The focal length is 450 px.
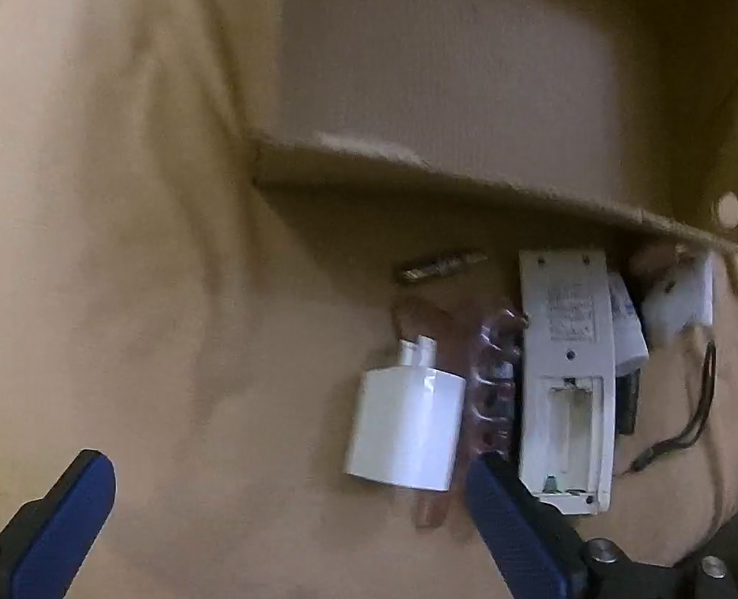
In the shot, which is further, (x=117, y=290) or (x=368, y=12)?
(x=368, y=12)

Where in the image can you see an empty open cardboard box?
[516, 193]

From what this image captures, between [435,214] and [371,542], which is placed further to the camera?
[435,214]

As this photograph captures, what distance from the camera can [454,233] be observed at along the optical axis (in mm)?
204

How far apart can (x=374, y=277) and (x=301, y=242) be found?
1.32 inches

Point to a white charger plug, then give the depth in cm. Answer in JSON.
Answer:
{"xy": [406, 420], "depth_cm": 15.6}

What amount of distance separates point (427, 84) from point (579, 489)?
0.200m

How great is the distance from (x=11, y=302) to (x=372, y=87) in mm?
190

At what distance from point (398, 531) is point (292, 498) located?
0.049 m

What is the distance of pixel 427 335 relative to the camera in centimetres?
19.2

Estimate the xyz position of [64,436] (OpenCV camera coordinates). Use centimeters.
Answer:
(-12.1, 5.5, 14.6)

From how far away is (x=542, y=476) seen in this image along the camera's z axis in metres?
0.179

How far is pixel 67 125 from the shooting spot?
166mm

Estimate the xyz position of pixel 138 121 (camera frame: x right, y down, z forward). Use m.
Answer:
(-0.101, -0.083, 0.174)

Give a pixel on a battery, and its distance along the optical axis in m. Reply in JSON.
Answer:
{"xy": [439, 268], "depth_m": 0.199}

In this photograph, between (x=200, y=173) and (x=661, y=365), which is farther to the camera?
(x=661, y=365)

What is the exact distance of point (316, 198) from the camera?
0.621 ft

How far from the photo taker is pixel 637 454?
21.6 cm

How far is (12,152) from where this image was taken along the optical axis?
0.158m

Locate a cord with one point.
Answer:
[692,413]

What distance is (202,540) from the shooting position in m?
0.154
